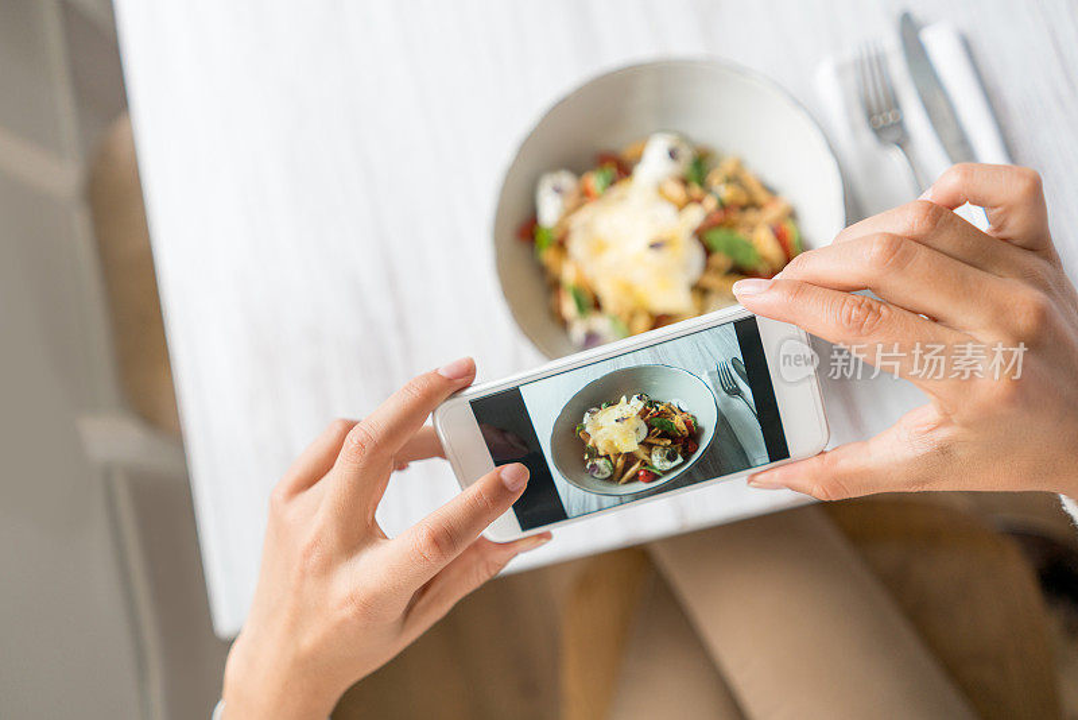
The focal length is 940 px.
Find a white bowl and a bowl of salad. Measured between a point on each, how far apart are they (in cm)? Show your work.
White bowl: at (648, 111), depth: about 60.6 cm
Bowl of salad: at (659, 200), depth: about 59.1 cm
Difference in the image plane: about 6.0 cm
Depth difference = 60.6 - 59.1 = 1.5 cm
Straight-line distance = sqrt(difference in the image plane^2 + depth difference^2) = sqrt(6.0^2 + 1.5^2) = 6.2 cm
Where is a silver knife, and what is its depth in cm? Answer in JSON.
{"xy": [933, 93], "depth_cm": 60.9}
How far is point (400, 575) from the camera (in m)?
0.53
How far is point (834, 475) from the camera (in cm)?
53.9
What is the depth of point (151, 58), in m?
0.72
